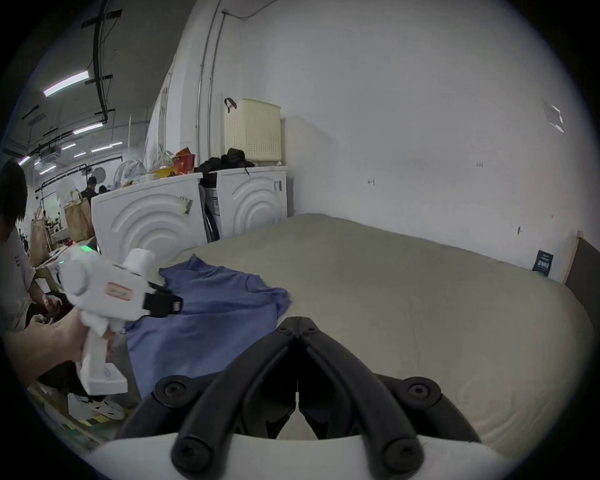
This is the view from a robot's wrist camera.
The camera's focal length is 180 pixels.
Question: How far from the camera would you say the point at 402,332 is in metres?
Answer: about 0.301 m

Question: how far away is the point at 270,117 from the camera in this shot
[metres]
Answer: about 1.075 m

Question: What is the depth value of the point at 372,281 in metres?
Answer: about 0.483 m

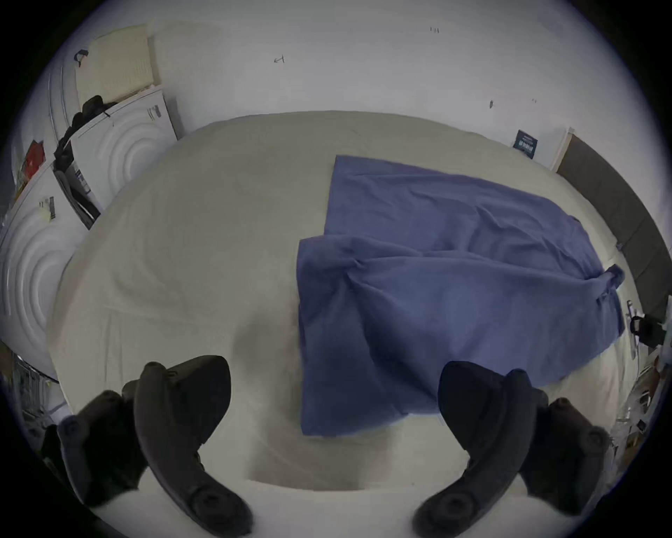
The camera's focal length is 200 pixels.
Question: How far from the camera would you say the point at 306,400 is in metres?
Answer: about 0.115 m

Question: how far away is the point at 471,165 from the camera in this shot
[metres]
Answer: about 0.343 m

Question: What is the depth value of the point at 382,387 in metres?
Answer: about 0.118 m

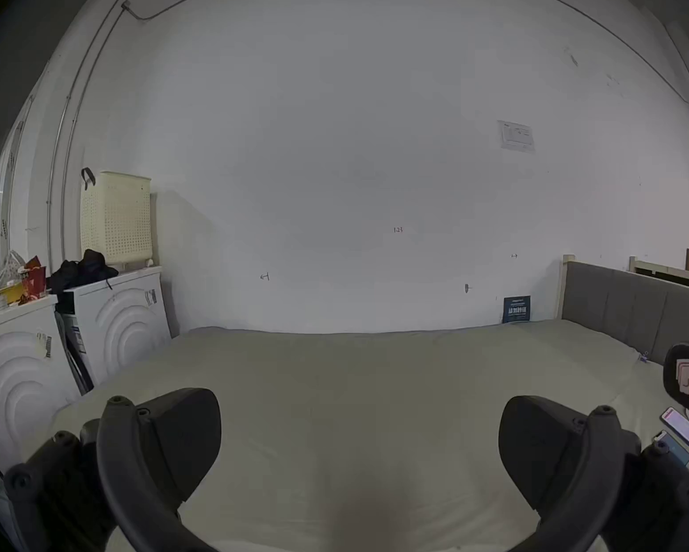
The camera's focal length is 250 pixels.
Question: How far from the camera would you say the point at 554,260 is in metres?
Answer: about 1.043 m

Question: how far away is the point at 469,77 from the camera in this shot
[metres]
Answer: about 0.932 m

Question: What is the depth value of the point at 165,279 in metres?
Answer: about 1.244 m

